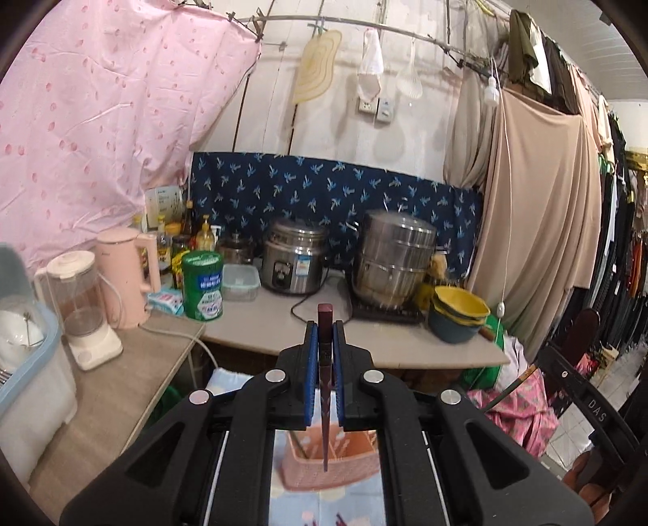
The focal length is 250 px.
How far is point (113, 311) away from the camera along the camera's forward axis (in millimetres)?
457

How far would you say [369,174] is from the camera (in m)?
1.048

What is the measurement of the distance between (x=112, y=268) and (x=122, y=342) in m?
0.185

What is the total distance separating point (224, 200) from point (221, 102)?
495 mm

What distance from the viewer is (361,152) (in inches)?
44.38

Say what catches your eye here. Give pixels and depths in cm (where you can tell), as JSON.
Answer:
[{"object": "pink basket", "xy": [335, 461], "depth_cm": 25.0}, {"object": "red chopstick", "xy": [325, 389]}]

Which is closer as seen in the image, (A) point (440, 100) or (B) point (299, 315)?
(B) point (299, 315)

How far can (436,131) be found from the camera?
3.575ft

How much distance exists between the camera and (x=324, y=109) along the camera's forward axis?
1052mm

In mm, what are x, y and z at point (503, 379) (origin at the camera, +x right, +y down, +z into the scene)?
(756, 498, 768)

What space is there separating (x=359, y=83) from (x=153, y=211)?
1003 millimetres

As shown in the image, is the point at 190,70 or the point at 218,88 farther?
the point at 218,88

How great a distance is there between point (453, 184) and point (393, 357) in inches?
36.89

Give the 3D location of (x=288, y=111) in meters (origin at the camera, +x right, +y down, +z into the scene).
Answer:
(-0.178, -0.739, 1.050)

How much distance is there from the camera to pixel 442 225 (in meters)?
1.100

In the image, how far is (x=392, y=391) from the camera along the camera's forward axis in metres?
0.067

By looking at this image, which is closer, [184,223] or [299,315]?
[299,315]

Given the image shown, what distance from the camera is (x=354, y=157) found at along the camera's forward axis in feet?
3.722
